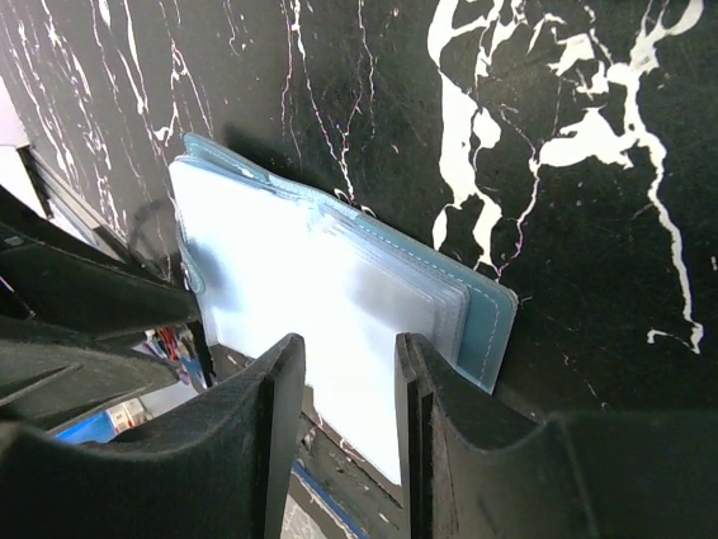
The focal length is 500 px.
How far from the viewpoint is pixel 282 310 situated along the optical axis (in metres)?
0.203

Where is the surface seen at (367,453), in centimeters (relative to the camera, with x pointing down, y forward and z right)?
(7.4, 19.8, 0.3)

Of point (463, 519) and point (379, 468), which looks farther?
point (379, 468)

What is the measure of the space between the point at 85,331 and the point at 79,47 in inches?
6.99

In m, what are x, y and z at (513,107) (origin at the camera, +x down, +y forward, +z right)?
(-0.035, 0.106, 0.033)

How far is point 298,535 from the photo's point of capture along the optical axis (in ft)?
1.345

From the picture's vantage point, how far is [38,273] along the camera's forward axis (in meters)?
0.216

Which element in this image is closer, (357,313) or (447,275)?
(447,275)

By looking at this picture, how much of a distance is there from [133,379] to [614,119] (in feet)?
0.627

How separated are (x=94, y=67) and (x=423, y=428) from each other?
304 millimetres

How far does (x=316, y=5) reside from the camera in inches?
5.46

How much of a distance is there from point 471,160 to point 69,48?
306 millimetres

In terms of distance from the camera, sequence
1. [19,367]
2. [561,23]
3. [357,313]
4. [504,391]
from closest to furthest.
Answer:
[561,23] < [504,391] < [357,313] < [19,367]

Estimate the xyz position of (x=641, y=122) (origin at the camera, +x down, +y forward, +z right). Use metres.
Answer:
(-0.026, 0.088, 0.051)

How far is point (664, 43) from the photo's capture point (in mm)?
81

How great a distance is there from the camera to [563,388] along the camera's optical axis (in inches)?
4.98

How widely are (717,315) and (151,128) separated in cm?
26.5

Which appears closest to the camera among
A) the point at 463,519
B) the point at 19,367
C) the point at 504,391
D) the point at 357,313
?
the point at 463,519

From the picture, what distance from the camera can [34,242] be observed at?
21.0 centimetres

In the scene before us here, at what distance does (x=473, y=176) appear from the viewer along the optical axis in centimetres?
12.2

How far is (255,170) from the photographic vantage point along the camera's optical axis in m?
0.186

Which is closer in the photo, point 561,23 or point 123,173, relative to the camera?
point 561,23

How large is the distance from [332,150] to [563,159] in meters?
0.078
